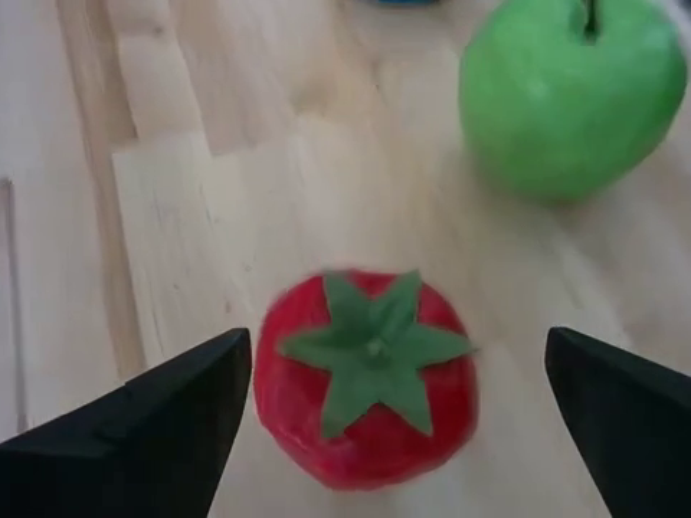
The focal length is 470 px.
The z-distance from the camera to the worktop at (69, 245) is 20 cm.
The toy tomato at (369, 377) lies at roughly 11 cm from the camera.
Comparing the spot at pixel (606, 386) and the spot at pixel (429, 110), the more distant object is the spot at pixel (429, 110).
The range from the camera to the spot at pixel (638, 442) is 8 cm.
